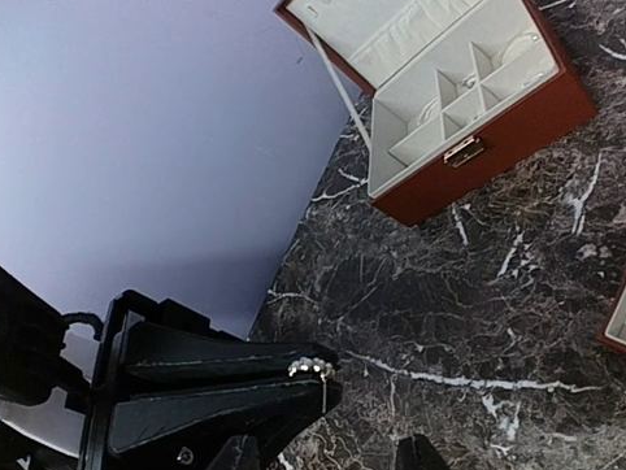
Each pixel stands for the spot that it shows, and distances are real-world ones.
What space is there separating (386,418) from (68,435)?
29.0 cm

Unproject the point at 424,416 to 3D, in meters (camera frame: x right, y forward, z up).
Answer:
(0.090, 0.337, -0.149)

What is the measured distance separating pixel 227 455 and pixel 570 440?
0.798 ft

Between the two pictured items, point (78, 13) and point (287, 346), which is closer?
point (287, 346)

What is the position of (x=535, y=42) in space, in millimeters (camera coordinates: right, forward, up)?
(221, 376, 192)

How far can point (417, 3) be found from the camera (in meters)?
0.451

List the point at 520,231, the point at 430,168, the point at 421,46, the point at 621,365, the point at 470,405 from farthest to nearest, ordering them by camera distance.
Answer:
the point at 421,46 > the point at 430,168 > the point at 520,231 > the point at 470,405 > the point at 621,365

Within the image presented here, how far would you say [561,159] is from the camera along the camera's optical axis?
327 millimetres

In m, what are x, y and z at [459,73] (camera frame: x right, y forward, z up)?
(0.171, 0.480, 0.190)

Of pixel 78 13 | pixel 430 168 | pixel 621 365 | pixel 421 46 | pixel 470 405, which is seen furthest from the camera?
pixel 78 13

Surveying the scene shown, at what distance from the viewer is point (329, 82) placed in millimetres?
774

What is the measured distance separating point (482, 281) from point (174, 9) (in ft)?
2.045

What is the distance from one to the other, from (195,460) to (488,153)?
1.088 feet

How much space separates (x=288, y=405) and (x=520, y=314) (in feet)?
0.782

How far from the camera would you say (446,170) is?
0.389 metres

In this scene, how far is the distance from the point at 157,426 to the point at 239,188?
0.610 meters

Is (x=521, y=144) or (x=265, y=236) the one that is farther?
(x=265, y=236)

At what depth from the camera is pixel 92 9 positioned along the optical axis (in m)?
0.587

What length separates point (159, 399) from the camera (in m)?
0.140

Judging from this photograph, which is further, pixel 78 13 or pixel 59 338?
pixel 78 13

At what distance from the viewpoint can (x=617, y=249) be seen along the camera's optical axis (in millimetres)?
254

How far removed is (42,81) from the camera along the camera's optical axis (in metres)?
0.568

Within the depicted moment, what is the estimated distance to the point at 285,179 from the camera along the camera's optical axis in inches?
29.74
